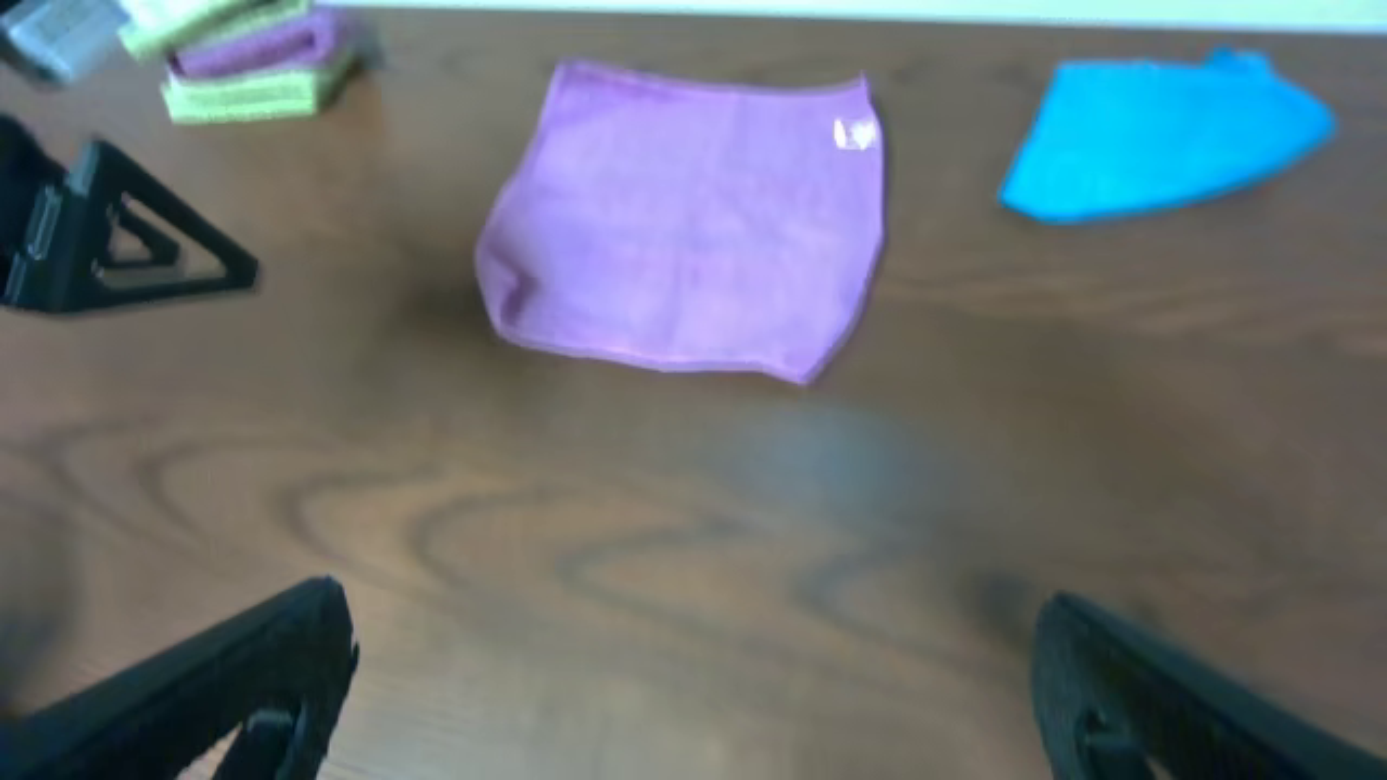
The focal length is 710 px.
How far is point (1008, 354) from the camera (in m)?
0.450
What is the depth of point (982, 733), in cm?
33.7
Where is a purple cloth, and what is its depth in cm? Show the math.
Pixel: (681, 241)
Opposite edges: (495, 211), (880, 233)
Size in the image = sqrt((880 - 495)^2 + (233 - 211)^2) = 386 px
True size: about 30.1 cm
Depth = focal length * true size / size in the image = 710 * 30.1 / 386 = 55.4 cm
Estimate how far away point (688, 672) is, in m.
0.367
